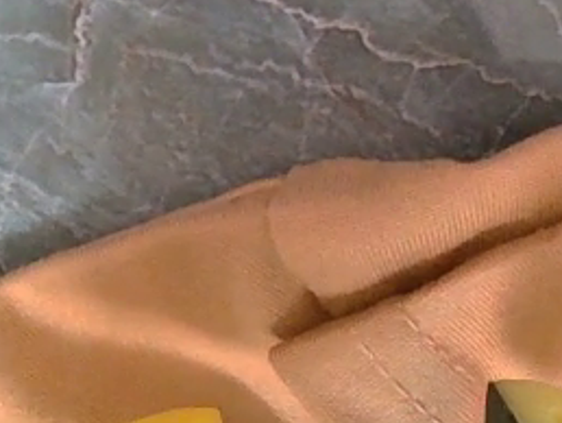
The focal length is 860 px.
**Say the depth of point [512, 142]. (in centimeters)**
10.1 centimeters

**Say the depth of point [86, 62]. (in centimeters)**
9.3 centimeters

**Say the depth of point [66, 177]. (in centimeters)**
10.0 centimeters

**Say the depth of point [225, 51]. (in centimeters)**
9.3 centimeters

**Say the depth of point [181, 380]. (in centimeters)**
10.6 centimeters

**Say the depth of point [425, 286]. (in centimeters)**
9.8 centimeters

